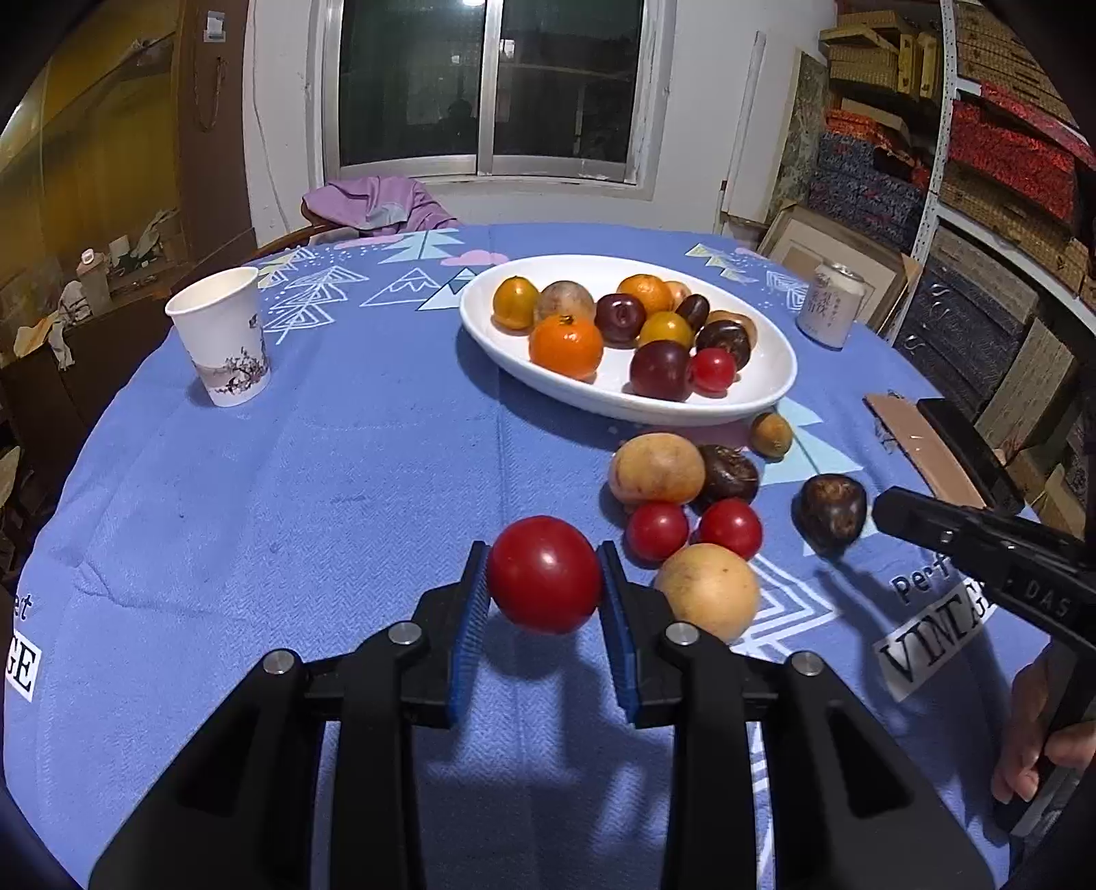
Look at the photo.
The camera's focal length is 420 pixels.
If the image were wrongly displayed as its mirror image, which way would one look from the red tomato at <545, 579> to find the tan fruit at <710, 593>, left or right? Left
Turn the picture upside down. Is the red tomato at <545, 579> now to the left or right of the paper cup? Left
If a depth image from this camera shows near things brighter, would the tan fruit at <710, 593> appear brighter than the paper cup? Yes
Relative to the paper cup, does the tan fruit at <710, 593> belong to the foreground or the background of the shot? The foreground
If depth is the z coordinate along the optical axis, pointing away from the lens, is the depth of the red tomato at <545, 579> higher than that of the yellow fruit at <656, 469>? No
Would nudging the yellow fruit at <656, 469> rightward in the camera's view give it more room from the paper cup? Yes
